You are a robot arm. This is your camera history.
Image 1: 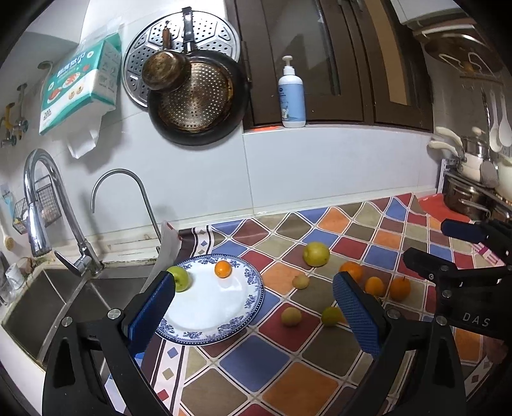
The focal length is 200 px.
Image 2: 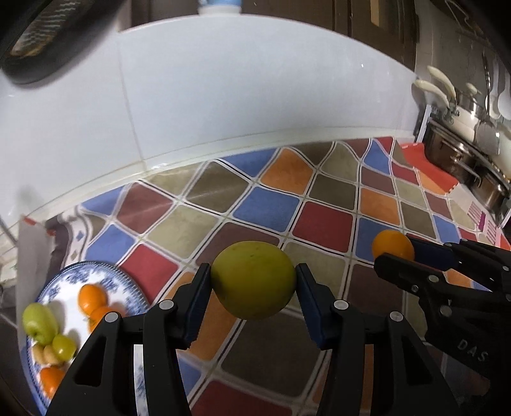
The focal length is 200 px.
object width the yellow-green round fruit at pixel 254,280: 1.9 inches
